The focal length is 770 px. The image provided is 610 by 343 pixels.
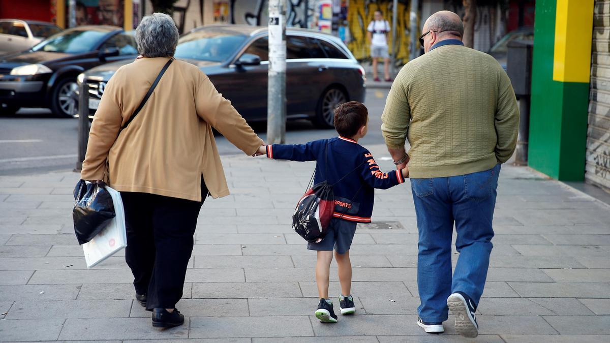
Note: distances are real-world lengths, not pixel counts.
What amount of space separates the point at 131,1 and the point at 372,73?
9278mm

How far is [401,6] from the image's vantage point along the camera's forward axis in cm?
2870

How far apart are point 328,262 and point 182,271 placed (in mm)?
804

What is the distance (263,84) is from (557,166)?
5.24 meters

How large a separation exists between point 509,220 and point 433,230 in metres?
3.03

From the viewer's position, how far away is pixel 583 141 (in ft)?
27.9

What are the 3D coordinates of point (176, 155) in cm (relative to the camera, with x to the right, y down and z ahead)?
(-68, -9, 404)

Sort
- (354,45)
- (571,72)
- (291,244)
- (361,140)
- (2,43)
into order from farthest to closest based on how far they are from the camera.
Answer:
(354,45) > (2,43) > (361,140) > (571,72) > (291,244)

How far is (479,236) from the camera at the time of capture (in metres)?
4.04

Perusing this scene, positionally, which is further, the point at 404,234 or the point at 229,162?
the point at 229,162

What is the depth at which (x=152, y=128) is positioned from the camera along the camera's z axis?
13.2 feet

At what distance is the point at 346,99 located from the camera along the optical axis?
1363 cm

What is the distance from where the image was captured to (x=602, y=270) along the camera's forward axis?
5430mm

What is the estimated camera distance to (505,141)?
4.02 metres

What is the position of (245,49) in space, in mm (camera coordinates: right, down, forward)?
(-949, -1947, 12258)

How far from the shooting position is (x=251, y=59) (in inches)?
471

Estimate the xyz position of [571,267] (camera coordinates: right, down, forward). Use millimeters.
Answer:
(1897, 680, 5488)

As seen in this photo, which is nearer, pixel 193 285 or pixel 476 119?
pixel 476 119

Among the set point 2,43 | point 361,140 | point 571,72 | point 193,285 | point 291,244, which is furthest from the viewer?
point 2,43

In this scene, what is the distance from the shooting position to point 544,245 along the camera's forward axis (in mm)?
6047

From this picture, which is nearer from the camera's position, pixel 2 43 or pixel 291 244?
pixel 291 244

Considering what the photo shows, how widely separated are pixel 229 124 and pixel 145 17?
72 centimetres

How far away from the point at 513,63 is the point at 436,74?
6166 mm
